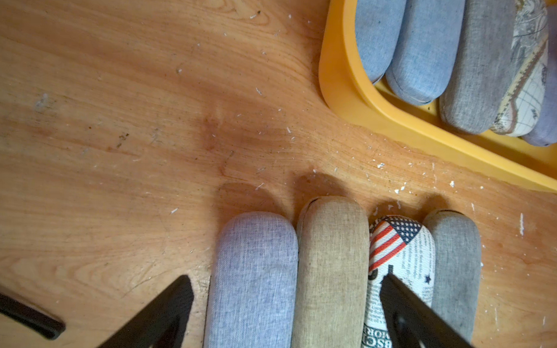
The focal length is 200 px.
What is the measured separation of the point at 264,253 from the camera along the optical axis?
14.2 centimetres

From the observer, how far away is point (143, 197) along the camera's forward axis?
0.152m

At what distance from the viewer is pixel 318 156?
187 millimetres

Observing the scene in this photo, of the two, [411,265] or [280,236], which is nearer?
[280,236]

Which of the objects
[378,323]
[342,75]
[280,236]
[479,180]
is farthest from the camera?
[479,180]

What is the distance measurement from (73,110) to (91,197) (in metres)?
0.056

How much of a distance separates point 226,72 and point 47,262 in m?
0.175

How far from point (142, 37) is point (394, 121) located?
184 mm

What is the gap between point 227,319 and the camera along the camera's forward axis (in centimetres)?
13.4

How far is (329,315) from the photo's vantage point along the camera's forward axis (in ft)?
0.496

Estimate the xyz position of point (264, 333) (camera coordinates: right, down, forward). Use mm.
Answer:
(-10, 106, 145)

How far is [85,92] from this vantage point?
142 millimetres

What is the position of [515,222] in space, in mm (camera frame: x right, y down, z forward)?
(314, 60, 259)

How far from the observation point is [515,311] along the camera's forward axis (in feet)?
0.854

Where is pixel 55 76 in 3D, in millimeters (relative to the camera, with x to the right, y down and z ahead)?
(-148, -61, 138)

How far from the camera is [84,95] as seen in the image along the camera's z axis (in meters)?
0.142

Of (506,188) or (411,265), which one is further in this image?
(506,188)

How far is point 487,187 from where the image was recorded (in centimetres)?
24.4

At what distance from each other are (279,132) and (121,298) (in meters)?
0.166

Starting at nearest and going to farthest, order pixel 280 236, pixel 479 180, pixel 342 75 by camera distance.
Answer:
pixel 342 75 → pixel 280 236 → pixel 479 180

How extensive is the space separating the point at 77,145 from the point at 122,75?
2.15 inches

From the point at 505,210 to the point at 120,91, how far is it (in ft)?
1.416
